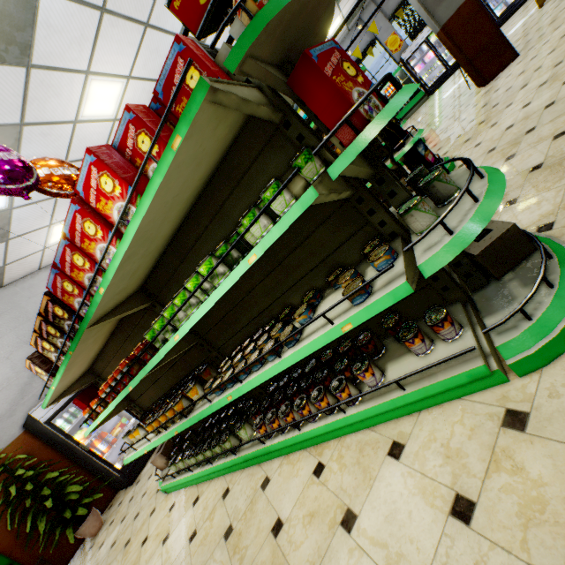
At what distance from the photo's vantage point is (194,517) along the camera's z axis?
2.77m

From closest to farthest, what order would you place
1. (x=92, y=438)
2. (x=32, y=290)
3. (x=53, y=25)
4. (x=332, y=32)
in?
1. (x=53, y=25)
2. (x=92, y=438)
3. (x=32, y=290)
4. (x=332, y=32)

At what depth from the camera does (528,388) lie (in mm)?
1295

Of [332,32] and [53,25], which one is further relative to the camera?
[332,32]

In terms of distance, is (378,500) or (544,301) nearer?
(544,301)

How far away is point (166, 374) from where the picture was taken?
338cm

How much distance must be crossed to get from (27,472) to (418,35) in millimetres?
19957

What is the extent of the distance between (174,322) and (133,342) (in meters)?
1.59

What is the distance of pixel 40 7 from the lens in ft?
10.7

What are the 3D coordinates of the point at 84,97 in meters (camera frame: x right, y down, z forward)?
(-3.24, -3.03, 4.62)

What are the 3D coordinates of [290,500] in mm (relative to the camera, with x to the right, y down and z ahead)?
(58, 1500, 1947)

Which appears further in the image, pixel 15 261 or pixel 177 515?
pixel 15 261

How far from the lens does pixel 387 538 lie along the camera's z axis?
51.3 inches

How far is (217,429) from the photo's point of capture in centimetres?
307

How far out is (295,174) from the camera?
1.20 metres

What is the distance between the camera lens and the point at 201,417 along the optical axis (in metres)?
2.40

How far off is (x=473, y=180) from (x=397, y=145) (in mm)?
2901

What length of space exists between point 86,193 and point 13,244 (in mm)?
6144

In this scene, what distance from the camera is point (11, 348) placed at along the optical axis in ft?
20.1

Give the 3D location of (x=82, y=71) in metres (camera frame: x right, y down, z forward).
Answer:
(-3.02, -3.19, 4.27)

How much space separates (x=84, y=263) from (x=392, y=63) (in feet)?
238

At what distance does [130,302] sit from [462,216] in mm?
2601

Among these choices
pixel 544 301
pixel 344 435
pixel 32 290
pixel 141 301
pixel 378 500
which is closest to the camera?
pixel 544 301
